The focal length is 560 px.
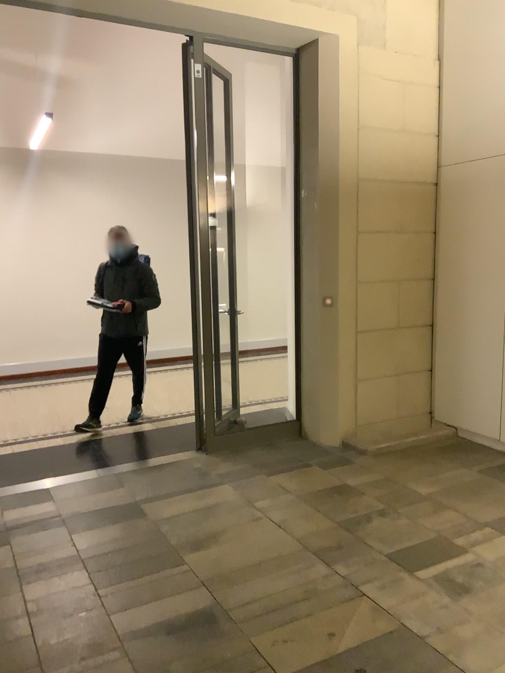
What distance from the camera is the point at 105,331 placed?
15.8ft

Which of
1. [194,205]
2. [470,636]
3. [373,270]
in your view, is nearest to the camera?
[470,636]

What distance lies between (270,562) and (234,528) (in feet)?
1.38

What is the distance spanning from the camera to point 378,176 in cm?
443

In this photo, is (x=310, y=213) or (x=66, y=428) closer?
(x=310, y=213)

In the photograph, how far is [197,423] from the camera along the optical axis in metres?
4.41

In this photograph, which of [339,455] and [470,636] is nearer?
[470,636]

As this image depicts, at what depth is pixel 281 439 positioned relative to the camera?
15.3 feet

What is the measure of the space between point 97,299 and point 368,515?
9.40 feet

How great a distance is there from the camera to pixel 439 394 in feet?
16.0

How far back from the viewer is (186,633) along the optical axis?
2.29m

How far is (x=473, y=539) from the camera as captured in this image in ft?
9.80

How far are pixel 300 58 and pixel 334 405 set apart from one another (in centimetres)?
271

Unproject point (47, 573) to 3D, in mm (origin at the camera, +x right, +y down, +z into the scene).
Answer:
(-995, 1190, 2732)

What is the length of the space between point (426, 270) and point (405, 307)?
38 centimetres

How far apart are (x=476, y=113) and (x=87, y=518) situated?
3952 millimetres

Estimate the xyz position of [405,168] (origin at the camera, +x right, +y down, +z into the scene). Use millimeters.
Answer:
(1250, -1309, 4559)

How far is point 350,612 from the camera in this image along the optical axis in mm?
2402

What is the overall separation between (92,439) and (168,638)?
2.63 meters

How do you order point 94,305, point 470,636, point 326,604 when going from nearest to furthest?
1. point 470,636
2. point 326,604
3. point 94,305

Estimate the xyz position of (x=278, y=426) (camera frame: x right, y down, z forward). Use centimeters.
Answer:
(24, 86, 498)

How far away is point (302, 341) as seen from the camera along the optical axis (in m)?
4.68

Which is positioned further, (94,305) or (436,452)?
(94,305)
